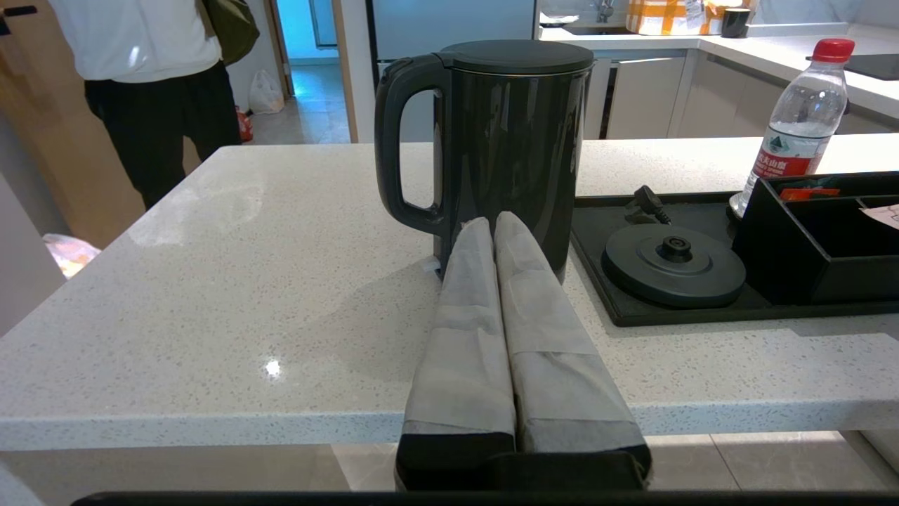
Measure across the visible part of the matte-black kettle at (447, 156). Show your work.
Physical size ≈ 17.2 cm
Endpoints: (374, 156), (579, 156)
Size in the image = 579 − 374 = 205 px
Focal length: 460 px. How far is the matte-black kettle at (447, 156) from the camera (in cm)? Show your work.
Depth = focal length × physical size / size in the image = 460 × 17.2 / 205 = 38.6 cm
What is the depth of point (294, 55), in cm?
565.3
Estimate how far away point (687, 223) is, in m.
0.594
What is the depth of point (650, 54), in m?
2.013
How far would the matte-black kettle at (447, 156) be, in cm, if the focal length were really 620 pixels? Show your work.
Depth = focal length × physical size / size in the image = 620 × 17.2 / 205 = 52.0 cm
